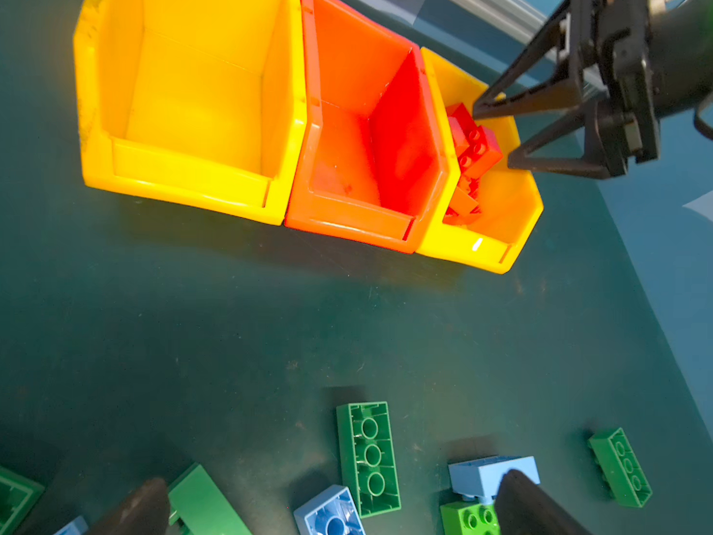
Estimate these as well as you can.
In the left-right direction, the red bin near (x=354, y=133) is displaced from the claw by 3.2 cm right.
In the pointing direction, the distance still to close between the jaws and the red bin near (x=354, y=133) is 31.3 cm.
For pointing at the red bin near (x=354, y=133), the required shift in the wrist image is up.
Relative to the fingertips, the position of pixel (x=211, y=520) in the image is lower.
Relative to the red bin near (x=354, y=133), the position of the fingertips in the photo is lower.
